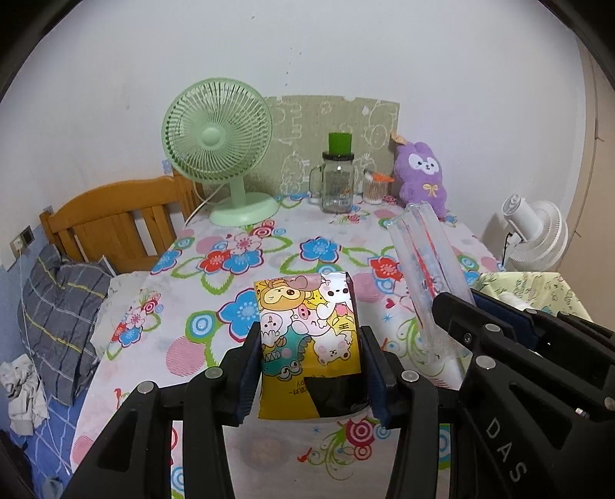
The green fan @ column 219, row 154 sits 36.8 cm from the camera.
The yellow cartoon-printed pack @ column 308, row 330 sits 10.2 cm from the camera.
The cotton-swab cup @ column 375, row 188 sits 56.8 cm from the camera.
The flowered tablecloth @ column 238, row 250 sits 42.8 cm from the camera.
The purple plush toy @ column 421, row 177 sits 50.9 cm from the camera.
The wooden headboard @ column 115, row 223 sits 62.2 cm from the camera.
